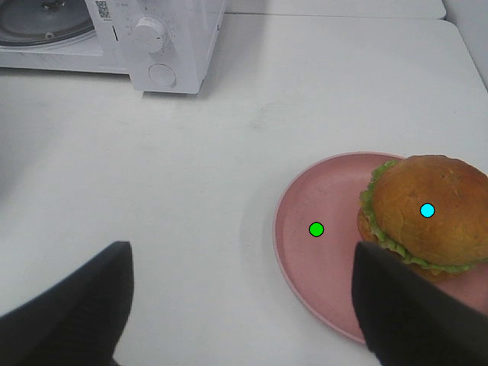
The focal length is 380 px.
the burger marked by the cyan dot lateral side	Right.
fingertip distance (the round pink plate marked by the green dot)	28.6 centimeters.
